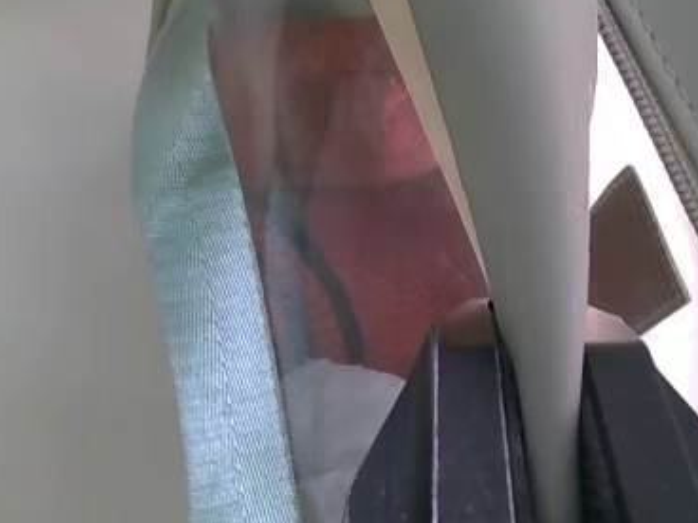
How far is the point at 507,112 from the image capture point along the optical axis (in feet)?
0.23

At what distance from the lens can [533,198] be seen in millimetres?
69

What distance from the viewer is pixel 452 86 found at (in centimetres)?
7.2

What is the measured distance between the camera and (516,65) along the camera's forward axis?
69mm

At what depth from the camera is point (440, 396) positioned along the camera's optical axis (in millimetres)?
65

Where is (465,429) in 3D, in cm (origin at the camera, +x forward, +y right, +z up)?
(6.2, 1.0, -1.4)

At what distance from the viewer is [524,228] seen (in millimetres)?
69

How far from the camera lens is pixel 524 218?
2.72 inches

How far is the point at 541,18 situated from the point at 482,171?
1.5 centimetres

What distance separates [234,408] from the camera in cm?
10.6

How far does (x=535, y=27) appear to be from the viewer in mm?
69

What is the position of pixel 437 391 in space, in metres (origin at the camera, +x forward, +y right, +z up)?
(0.066, 0.008, -0.011)

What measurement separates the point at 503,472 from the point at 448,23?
0.04m

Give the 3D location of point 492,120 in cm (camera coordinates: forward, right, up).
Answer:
(7.0, 1.4, 1.3)

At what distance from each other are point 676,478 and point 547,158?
0.03 m
